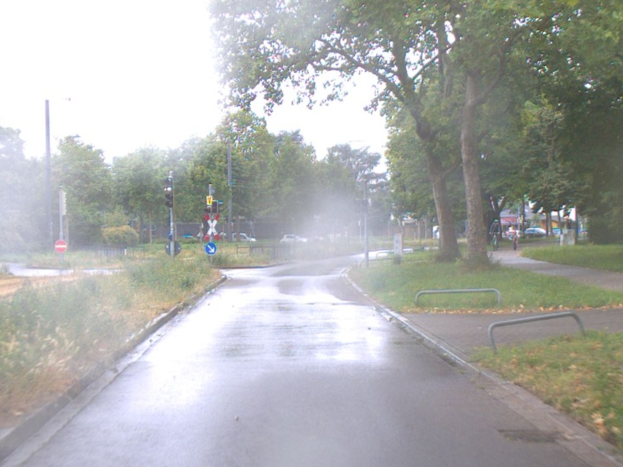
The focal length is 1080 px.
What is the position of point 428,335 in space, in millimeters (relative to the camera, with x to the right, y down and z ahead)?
(1837, 1532, 16964)

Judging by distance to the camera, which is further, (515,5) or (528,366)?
(515,5)

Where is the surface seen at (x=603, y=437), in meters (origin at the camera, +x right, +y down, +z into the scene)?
(2.25, 1.50, 8.35)

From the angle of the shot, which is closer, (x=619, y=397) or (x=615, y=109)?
(x=619, y=397)

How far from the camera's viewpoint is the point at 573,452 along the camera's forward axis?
781cm

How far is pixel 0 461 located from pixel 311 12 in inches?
969

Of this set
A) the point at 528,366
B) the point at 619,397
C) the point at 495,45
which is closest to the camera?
the point at 619,397

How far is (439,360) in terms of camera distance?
44.6 feet

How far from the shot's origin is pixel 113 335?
43.9 feet

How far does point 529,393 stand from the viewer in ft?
34.5

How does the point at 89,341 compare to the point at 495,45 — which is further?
the point at 495,45

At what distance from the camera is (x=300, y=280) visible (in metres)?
35.9

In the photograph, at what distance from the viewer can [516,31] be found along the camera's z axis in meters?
28.3

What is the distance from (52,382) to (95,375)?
1.64 meters

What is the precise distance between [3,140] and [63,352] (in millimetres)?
65355

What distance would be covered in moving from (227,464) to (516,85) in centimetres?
3019

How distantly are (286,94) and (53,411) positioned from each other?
3220 cm

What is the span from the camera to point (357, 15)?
105 feet

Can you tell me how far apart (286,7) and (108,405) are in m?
28.3

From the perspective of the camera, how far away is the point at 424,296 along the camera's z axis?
22.6 meters

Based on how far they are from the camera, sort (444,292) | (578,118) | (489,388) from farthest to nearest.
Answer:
(578,118), (444,292), (489,388)

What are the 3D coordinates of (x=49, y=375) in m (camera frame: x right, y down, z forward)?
(-2.27, 1.18, 9.36)

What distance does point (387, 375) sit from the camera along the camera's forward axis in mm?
12110
